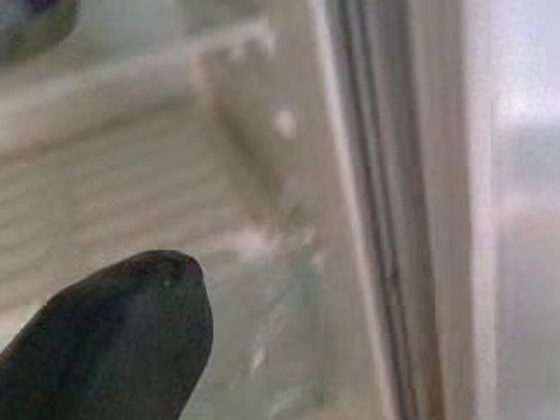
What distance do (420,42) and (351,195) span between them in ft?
0.450

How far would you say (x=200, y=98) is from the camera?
661 millimetres

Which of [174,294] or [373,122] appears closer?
[174,294]

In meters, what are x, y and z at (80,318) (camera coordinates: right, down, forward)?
(-0.021, 0.011, 0.077)

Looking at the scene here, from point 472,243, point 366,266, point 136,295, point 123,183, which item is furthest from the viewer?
point 123,183

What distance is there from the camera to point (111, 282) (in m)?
0.086

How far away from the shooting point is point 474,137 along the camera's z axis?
0.989ft

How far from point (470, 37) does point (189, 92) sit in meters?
0.425

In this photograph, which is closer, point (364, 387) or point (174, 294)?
point (174, 294)

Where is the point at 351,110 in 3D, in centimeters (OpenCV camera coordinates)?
(4.0, -5.5, 39.3)

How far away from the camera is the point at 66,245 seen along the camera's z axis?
1.762 feet

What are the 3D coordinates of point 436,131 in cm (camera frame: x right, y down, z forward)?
(7.2, -3.6, 32.1)

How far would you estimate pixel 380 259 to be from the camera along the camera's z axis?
0.459 metres

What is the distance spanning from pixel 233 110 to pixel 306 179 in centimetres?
14.6

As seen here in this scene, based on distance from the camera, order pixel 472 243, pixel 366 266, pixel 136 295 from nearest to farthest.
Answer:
pixel 136 295 < pixel 472 243 < pixel 366 266

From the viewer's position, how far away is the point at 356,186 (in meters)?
0.420

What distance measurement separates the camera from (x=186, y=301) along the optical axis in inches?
3.83

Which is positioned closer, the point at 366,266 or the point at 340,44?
the point at 340,44

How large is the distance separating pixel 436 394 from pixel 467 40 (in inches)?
12.80

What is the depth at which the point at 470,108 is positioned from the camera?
29.3cm

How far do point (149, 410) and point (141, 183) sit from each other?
0.504 meters

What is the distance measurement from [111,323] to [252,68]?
459mm

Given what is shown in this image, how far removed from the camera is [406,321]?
0.483m
